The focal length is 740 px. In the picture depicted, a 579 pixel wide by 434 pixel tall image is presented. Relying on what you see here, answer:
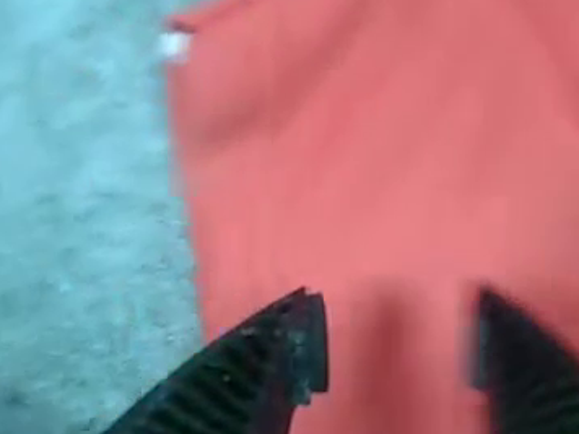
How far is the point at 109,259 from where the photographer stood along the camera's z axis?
0.505 feet

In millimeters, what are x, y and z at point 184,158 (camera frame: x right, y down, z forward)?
(-20, -11, 145)

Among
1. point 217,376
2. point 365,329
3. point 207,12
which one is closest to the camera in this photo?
point 217,376

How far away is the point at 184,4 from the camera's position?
0.132 m

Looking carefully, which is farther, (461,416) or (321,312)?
(461,416)

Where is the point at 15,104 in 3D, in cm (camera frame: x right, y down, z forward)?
(-5.0, -2.0, 14.1)

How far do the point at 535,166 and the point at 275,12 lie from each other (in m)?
0.058

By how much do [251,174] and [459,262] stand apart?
0.152ft

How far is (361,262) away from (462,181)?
0.027 metres

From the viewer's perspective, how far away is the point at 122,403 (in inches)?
6.54

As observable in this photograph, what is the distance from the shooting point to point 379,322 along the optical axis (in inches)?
6.23

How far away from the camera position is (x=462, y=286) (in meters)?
0.153

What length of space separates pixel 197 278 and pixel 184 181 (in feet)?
0.072

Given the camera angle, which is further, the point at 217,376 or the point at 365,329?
the point at 365,329

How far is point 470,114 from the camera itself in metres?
0.138

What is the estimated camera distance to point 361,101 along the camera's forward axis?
13.8 centimetres

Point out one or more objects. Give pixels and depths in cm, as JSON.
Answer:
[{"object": "white tag", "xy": [176, 44], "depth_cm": 13.5}]

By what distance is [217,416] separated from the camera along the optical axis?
102 millimetres
